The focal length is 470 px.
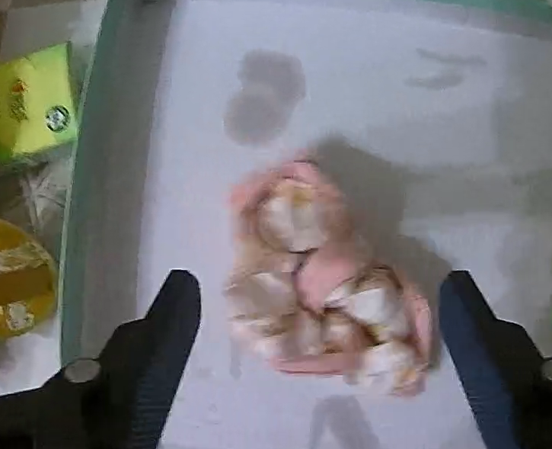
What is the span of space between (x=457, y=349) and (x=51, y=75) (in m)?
0.188

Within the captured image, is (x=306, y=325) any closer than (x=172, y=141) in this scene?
Yes

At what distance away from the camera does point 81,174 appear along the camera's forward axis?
17.6 cm

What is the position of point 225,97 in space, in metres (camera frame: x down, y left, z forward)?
(-0.057, 0.023, 0.204)

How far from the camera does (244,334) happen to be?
0.171m

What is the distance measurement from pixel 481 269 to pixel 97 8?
23.0 centimetres

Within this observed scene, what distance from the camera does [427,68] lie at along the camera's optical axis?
0.209 meters

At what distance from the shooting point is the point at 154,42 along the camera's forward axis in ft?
0.676

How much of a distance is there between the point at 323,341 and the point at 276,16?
0.150 metres

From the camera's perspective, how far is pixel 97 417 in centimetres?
7.2

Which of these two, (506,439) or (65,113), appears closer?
(506,439)

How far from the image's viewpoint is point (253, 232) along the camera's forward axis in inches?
7.12

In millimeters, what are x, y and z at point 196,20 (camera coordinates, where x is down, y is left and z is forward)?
(-97, 40, 207)

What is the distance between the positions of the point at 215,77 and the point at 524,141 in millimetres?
154

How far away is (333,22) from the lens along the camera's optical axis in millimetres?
209

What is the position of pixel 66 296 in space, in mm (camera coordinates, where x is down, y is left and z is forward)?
(30, 82, 169)

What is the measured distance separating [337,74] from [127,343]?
0.162 metres

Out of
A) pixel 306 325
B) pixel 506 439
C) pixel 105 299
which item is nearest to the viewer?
pixel 506 439

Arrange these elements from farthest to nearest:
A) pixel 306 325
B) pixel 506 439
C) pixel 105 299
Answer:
pixel 105 299, pixel 306 325, pixel 506 439

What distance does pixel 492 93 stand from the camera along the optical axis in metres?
0.209

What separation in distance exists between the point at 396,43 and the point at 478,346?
0.169 meters

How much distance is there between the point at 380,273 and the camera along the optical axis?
17.4 centimetres

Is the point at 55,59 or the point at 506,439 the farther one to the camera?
the point at 55,59
